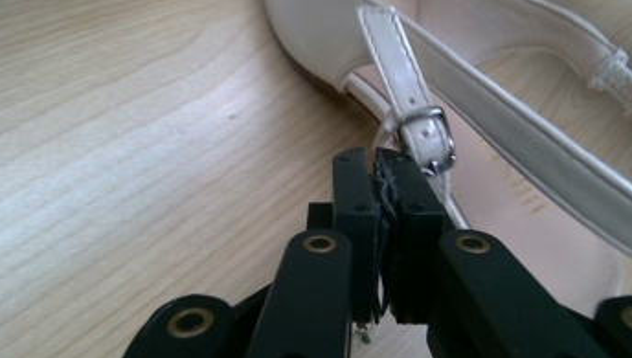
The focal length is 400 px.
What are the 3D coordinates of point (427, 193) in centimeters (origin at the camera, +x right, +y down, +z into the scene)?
(2.4, 0.3, 8.4)

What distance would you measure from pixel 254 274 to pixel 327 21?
0.091m

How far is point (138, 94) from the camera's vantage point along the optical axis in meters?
0.142

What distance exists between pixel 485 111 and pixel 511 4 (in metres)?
0.068

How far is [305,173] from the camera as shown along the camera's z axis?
159mm

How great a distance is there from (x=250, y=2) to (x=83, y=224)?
0.107 metres

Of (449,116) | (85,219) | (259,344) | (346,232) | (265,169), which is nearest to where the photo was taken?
(259,344)

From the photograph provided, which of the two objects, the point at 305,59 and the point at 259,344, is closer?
the point at 259,344

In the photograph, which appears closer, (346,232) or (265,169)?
(346,232)

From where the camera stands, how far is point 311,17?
0.473ft

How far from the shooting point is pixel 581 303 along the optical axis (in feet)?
0.646

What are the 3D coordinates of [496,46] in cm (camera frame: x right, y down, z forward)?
(7.5, -5.5, 16.2)

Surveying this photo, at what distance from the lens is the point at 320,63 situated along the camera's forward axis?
0.151 metres

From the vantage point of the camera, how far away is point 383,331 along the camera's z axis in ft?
0.512

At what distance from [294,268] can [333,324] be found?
0.55 inches

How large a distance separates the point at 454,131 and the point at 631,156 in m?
0.140

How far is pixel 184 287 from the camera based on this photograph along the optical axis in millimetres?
134

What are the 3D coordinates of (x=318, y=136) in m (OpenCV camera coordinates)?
(0.001, -0.017, 0.165)

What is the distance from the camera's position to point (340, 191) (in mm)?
88

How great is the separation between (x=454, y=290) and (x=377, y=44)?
64 millimetres

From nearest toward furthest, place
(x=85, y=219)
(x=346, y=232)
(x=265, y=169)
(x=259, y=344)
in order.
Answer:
(x=259, y=344) < (x=346, y=232) < (x=85, y=219) < (x=265, y=169)

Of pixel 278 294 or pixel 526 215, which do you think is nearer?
pixel 278 294

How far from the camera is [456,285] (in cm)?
6.4
